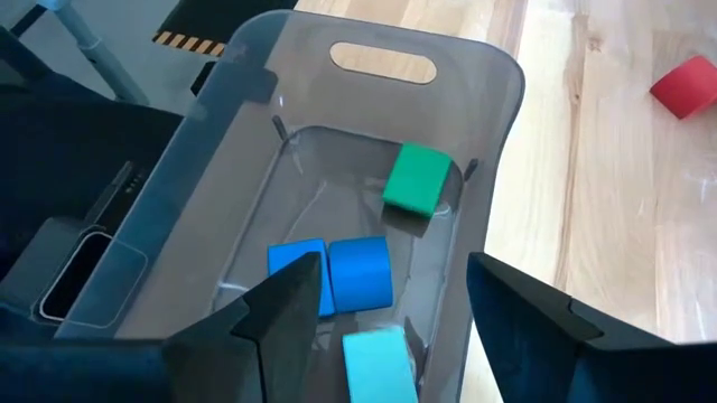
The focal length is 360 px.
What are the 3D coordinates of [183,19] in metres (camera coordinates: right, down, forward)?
(-0.705, -0.727, 1.424)

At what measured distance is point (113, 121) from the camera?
50.1cm

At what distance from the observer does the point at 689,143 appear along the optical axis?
0.23 m

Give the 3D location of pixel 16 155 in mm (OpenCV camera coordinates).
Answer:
(-454, -64, 473)

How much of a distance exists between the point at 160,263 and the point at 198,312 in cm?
3.9

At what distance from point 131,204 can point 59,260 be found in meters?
0.04

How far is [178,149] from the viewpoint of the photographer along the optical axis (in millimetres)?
152

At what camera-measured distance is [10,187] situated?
1.485 ft

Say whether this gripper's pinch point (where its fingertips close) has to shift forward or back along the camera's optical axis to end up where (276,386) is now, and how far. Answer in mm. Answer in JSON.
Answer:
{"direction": "back", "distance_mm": 42}

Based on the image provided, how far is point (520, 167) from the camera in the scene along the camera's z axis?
22.9cm

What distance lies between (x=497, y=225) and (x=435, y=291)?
0.06m

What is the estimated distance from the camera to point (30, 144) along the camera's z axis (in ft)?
1.57

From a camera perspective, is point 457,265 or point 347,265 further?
point 457,265

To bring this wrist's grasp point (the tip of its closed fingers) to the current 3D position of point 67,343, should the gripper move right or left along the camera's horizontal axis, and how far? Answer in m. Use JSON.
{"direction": "left", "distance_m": 0.040}

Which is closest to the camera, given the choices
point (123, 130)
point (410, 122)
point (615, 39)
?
point (410, 122)

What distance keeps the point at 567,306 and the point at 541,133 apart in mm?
199

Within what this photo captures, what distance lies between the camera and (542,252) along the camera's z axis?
206 mm

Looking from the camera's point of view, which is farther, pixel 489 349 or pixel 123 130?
pixel 123 130

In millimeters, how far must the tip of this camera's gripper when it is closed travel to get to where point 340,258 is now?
74

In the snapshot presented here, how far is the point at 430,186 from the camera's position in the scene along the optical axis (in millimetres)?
200

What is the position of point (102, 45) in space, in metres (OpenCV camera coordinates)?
(-0.449, -0.274, 0.623)

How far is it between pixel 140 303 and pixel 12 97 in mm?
528

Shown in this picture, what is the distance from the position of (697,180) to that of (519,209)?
0.11m

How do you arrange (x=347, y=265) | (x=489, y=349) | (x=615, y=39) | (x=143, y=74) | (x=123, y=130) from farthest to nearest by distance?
1. (x=143, y=74)
2. (x=123, y=130)
3. (x=615, y=39)
4. (x=347, y=265)
5. (x=489, y=349)

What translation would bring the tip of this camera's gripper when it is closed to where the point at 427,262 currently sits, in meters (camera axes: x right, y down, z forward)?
(0.027, 0.015, 0.096)

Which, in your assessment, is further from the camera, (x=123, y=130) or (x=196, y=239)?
(x=123, y=130)

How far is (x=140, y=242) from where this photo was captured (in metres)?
0.19
